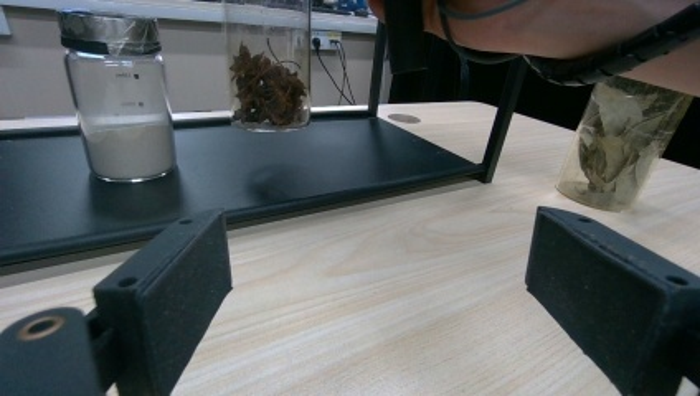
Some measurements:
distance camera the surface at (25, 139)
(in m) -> 0.305 m.
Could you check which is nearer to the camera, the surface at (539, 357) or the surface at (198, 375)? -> The surface at (198, 375).
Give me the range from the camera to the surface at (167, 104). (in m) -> 0.260 m.
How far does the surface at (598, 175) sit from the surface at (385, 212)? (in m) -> 0.192 m.
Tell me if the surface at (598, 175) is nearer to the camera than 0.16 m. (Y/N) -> N.
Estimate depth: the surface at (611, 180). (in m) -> 0.301 m.
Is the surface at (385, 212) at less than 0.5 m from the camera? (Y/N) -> Y.
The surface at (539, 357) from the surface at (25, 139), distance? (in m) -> 0.411 m.
